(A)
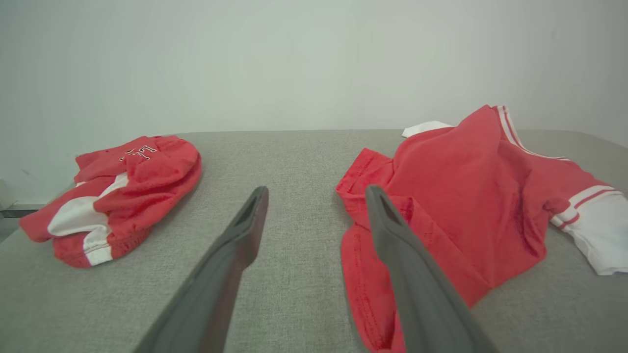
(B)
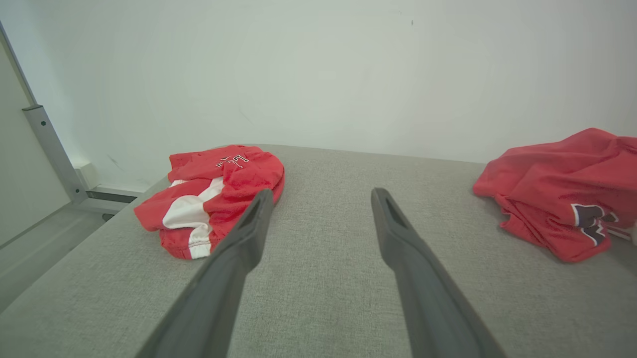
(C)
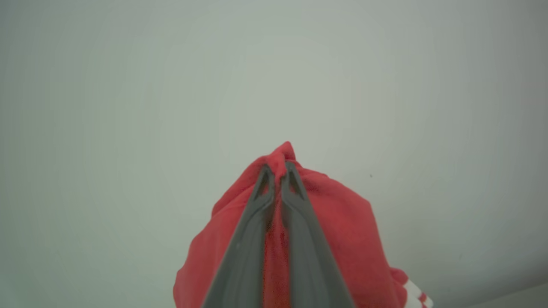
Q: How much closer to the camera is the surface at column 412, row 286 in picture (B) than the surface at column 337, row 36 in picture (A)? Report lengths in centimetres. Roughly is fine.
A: 46 cm.
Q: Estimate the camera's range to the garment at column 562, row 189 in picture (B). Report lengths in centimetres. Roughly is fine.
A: Around 24 cm.
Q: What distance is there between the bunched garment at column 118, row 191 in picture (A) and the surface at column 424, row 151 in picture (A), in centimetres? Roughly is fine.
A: Around 32 cm.
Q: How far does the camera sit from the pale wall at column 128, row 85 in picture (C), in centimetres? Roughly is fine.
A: Around 43 cm.
